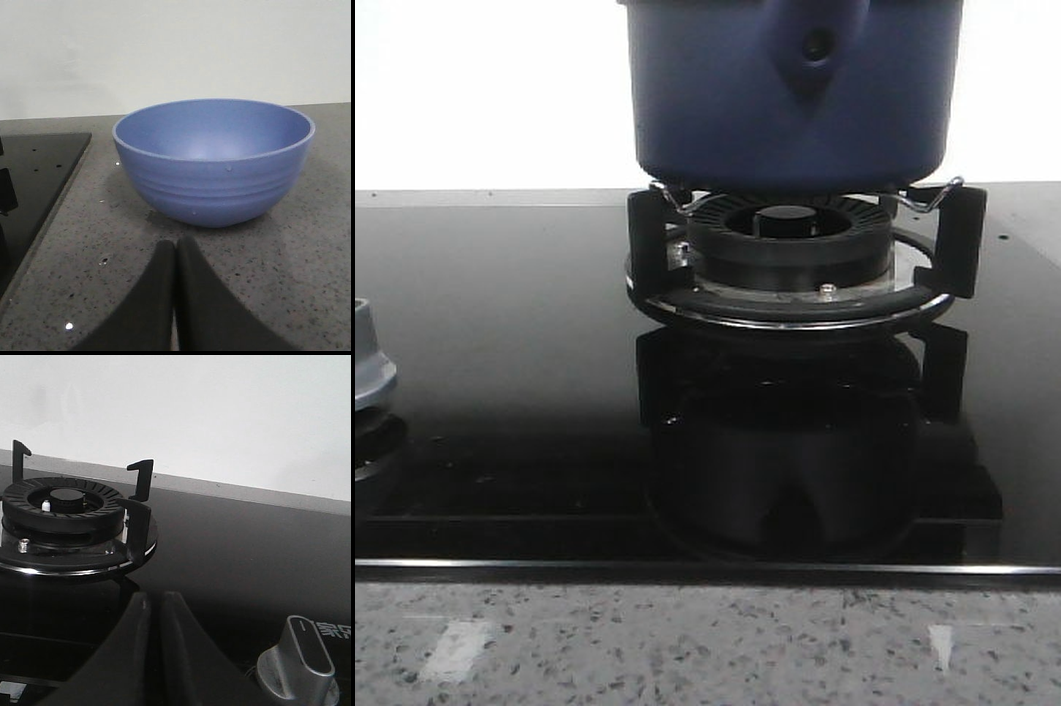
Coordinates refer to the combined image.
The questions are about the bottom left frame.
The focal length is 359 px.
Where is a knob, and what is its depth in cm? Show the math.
Position in the image: (304, 648)
Endpoints: (258, 660), (331, 660)
Span in pixels = 331 - 258 = 73 px
Physical span ≈ 3.9 cm
Depth = focal length · physical span / span in pixels = 359 · 3.9 / 73 = 19.2 cm
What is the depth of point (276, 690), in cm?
18.5
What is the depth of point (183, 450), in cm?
58.4
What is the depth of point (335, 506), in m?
0.57
